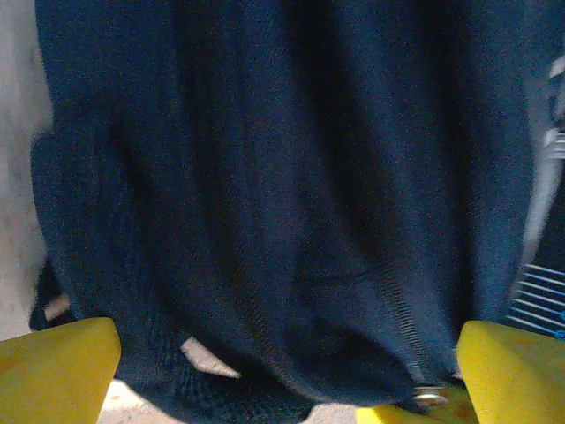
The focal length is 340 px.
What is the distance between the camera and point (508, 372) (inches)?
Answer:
That's 2.9 inches.
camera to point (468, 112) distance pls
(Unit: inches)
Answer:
Maybe 4.2 inches.
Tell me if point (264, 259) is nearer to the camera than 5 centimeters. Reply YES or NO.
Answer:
NO
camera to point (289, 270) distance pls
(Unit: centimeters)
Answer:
11.5 centimeters from the camera.
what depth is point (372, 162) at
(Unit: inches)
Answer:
I'd estimate 4.2 inches.
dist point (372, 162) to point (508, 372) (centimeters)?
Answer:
Somewhere around 6.4 centimeters.
